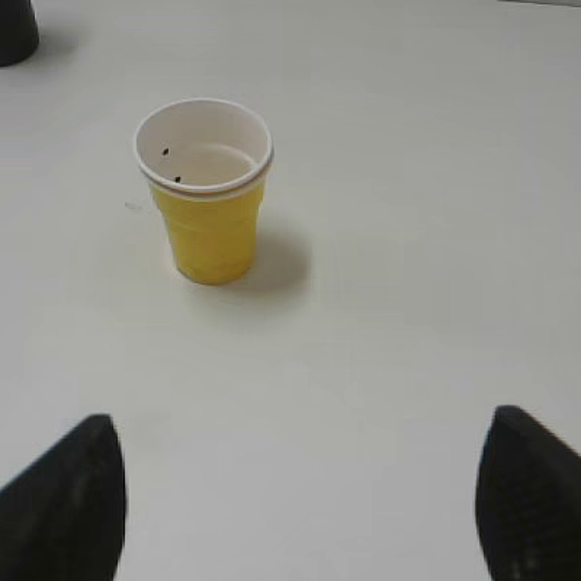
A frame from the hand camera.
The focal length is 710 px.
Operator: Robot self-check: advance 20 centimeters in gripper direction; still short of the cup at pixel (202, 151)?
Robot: Yes.
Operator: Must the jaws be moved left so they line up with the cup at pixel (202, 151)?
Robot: Yes.
